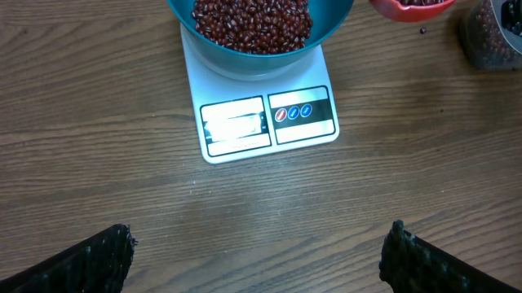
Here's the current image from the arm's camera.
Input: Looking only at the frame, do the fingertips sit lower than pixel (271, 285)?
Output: No
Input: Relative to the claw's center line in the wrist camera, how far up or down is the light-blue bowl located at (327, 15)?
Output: 0.075 metres up
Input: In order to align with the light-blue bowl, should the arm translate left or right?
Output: Right
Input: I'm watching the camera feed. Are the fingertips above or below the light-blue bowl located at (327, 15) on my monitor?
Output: Below
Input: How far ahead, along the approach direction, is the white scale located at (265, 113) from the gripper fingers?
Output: Around 0.202 metres
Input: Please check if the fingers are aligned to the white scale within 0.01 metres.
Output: No
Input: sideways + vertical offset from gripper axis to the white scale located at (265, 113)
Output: 0.004 metres right; 0.021 metres down
